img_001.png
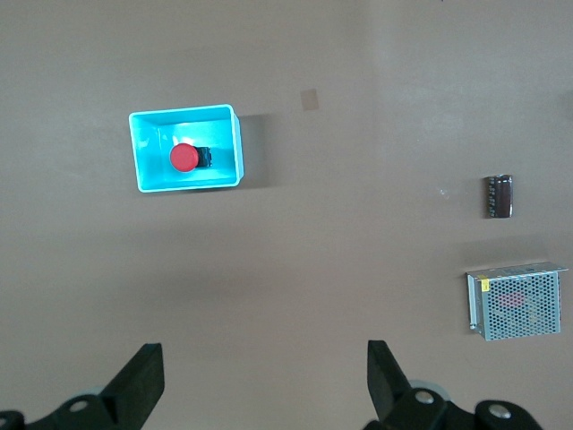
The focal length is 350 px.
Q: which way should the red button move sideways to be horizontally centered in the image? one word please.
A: right
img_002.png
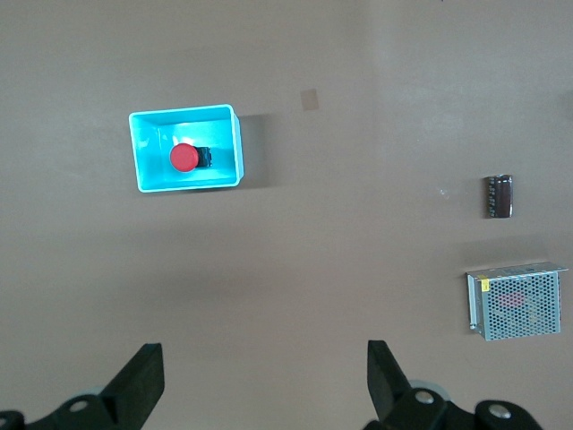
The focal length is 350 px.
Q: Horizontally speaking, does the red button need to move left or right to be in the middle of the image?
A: right
